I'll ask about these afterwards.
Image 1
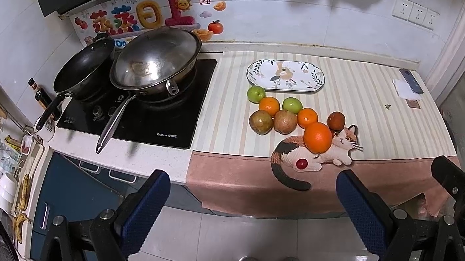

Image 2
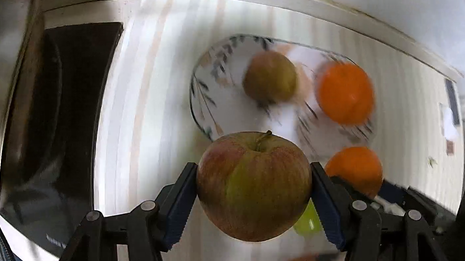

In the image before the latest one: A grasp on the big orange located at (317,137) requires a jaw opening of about 8 centimetres.
